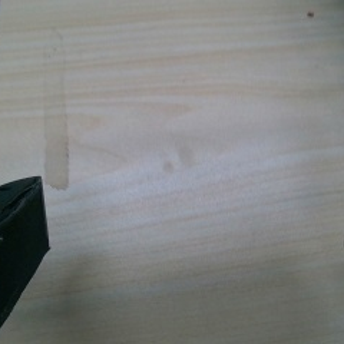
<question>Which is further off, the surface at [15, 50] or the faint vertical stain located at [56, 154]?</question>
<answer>surface at [15, 50]</answer>
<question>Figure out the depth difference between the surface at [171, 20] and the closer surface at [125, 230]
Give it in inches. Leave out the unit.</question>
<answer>2</answer>
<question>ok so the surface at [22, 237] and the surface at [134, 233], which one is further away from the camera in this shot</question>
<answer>surface at [134, 233]</answer>
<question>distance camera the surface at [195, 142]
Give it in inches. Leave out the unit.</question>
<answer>5</answer>
